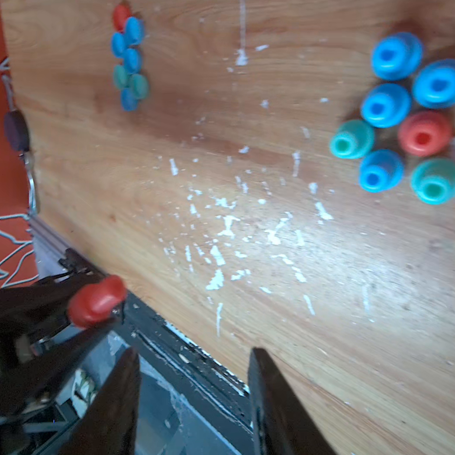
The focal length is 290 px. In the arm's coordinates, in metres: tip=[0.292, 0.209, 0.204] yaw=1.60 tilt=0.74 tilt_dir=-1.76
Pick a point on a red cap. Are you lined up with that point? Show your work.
Red cap: pixel (424, 136)
Going straight down, the gripper lands at: (356, 211)
Gap right in the image ≈ 0.035 m
Gap up in the image ≈ 0.059 m
Image right, in the arm's axes = (cos(yaw), sin(yaw)) = (cos(1.60), sin(1.60)) = (-0.029, 1.000)
Image up, in the arm's axes = (-sin(yaw), cos(yaw)) = (-1.000, -0.029)
Move = gap right * image right + gap up * image up = 0.035 * (-0.029, 1.000) + 0.059 * (-1.000, -0.029) = (-0.060, 0.033) m
Target = tip + move = (0.292, 0.209) + (-0.060, 0.033) = (0.232, 0.242) m
Distance to move = sqrt((-0.060)^2 + 0.033^2) = 0.068 m
Lined up (within 0.02 m)? 0.068 >= 0.02, so no
